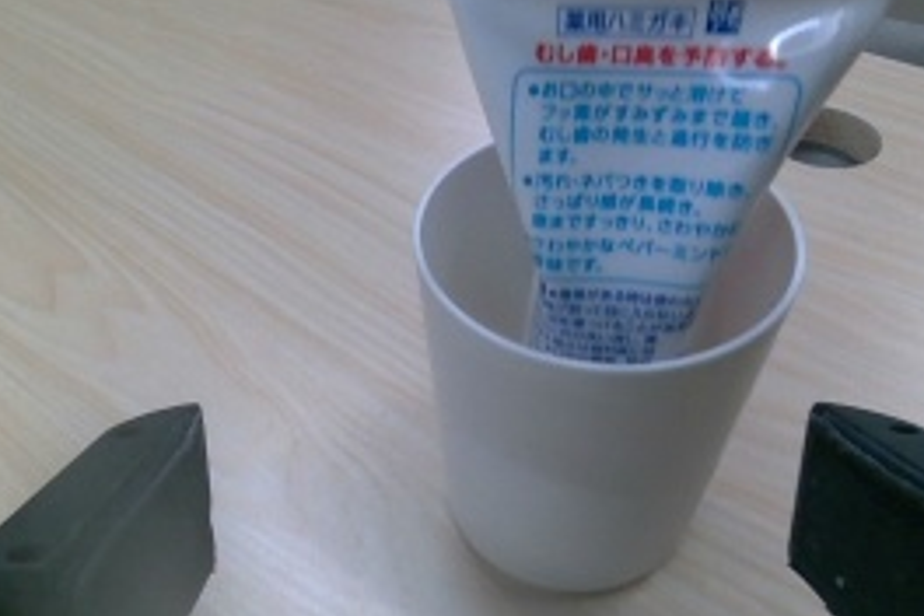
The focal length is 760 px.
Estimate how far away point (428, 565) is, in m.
0.214
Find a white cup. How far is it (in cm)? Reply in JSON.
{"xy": [603, 400], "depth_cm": 13.4}
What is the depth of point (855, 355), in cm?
25.3
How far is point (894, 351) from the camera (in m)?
0.252
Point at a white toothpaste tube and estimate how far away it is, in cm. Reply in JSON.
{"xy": [656, 138], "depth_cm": 11.3}
